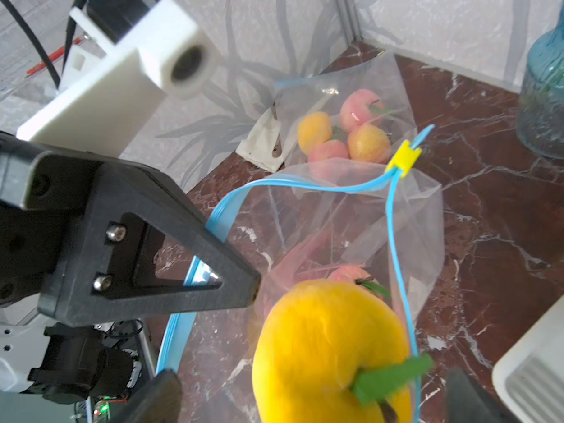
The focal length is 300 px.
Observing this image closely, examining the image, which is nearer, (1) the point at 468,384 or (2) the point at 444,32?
(1) the point at 468,384

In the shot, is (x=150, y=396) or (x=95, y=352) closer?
(x=150, y=396)

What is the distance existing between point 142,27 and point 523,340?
0.340m

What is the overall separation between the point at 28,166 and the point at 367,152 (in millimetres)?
422

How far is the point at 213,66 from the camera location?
0.520 ft

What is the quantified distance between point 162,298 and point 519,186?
1.499ft

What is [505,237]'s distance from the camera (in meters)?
0.365

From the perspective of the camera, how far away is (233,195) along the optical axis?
14.9cm

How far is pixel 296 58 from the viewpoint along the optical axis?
731mm

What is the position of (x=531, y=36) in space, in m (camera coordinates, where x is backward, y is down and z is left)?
(-0.424, -0.248, -0.379)

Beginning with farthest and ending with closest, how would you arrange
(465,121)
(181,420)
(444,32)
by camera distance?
1. (444,32)
2. (465,121)
3. (181,420)

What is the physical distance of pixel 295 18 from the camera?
0.681 metres

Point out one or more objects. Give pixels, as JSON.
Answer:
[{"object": "peach", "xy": [327, 381]}]

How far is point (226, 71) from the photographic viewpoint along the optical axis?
2.205 ft

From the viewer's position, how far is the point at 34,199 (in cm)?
11.3

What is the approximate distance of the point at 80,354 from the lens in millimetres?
429

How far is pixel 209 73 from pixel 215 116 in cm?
57.8

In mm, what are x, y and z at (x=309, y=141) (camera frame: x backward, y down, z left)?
(-535, -115, -50)
